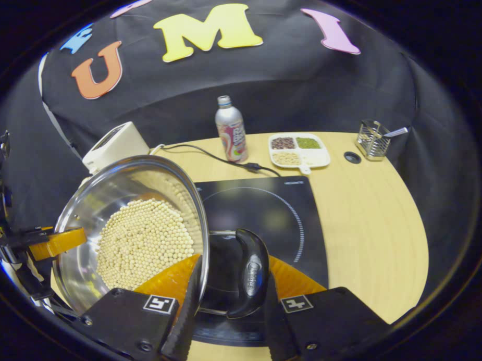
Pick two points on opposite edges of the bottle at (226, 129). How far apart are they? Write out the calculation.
Physical size ≈ 6.5 cm
Edge pixels: (217, 132), (244, 125)
Size in the image = √((244 − 217)² + (132 − 125)²) = 28 px
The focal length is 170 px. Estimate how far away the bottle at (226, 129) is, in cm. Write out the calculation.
Distance from the camera = focal length × physical size ÷ size in the image = 170 × 6.5 ÷ 28 = 39.5 cm
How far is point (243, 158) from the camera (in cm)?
43.7
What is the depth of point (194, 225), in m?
0.179
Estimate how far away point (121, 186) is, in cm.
22.3
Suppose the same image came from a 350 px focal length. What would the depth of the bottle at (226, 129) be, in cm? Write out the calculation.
Distance from the camera = focal length × physical size ÷ size in the image = 350 × 6.5 ÷ 28 = 81.2 cm
